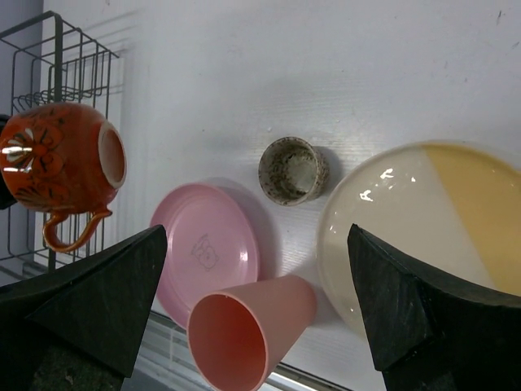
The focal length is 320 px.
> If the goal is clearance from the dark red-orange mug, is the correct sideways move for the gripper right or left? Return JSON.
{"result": "right"}
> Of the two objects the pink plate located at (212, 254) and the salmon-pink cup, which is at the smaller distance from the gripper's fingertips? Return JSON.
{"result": "salmon-pink cup"}
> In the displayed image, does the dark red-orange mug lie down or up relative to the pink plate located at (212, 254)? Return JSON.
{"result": "up"}
